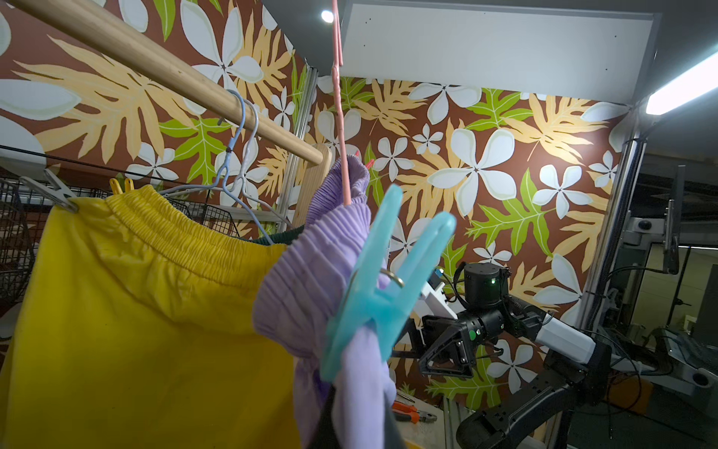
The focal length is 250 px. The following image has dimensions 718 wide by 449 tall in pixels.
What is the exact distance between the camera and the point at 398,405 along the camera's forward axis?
27.79 inches

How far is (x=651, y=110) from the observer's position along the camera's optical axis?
1.998ft

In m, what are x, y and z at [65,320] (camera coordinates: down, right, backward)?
(0.099, -0.313, -0.270)

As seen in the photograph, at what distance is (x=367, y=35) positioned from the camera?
3.101ft

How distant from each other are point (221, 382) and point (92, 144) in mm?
459

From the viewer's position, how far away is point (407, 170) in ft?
2.83

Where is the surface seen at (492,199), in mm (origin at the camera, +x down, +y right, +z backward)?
(-64, 419, -783)

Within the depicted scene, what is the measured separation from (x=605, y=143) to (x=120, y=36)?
102.3 centimetres

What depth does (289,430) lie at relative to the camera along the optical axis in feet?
0.78

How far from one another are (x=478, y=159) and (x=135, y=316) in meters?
0.86

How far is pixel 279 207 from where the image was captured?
990 millimetres

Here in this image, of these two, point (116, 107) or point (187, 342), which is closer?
point (187, 342)

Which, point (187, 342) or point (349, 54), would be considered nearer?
point (187, 342)

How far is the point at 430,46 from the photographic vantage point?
34.21 inches

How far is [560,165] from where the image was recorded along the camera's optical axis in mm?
735

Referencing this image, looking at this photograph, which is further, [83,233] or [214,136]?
[214,136]

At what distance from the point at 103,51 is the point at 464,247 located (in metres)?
0.83
